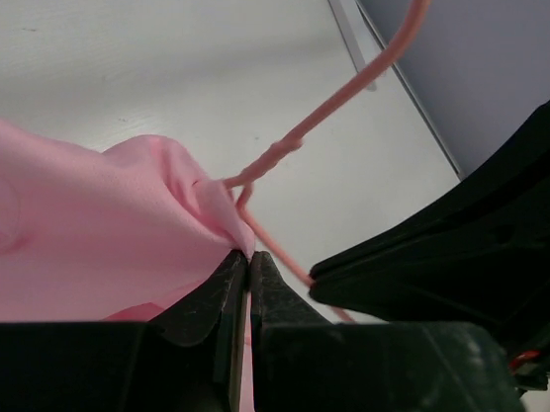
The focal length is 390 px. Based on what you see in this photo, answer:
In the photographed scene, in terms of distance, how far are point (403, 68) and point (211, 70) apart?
0.378m

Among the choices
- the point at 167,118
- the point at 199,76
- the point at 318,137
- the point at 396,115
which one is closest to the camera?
the point at 167,118

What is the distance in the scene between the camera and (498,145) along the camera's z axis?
0.612 meters

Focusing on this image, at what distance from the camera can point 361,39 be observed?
553 millimetres

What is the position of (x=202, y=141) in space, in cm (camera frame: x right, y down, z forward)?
(-7.3, -6.4, 38.9)

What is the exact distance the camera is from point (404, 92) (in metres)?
0.604

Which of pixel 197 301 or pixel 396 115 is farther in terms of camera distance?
pixel 396 115

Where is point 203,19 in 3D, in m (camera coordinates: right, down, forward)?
(-0.081, -0.212, 0.440)

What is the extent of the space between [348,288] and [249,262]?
0.168 feet

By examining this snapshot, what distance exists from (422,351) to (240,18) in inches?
19.75

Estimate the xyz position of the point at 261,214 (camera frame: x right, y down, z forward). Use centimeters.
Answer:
(-1.4, 0.9, 40.0)

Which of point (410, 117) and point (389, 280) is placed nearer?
point (389, 280)

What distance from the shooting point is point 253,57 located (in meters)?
0.462

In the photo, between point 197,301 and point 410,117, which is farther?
point 410,117

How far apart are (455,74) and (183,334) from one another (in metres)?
0.657

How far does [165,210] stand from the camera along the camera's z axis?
0.162 metres

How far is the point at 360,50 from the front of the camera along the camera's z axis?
1.792 feet

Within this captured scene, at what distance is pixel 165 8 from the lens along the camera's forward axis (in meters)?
0.417

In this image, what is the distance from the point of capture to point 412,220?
0.169 m

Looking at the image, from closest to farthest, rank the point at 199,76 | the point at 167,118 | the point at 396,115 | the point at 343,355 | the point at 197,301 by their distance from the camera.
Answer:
the point at 343,355 < the point at 197,301 < the point at 167,118 < the point at 199,76 < the point at 396,115

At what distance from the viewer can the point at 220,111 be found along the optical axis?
41.3 centimetres

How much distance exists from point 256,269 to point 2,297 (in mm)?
196

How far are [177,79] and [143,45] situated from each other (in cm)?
4.6
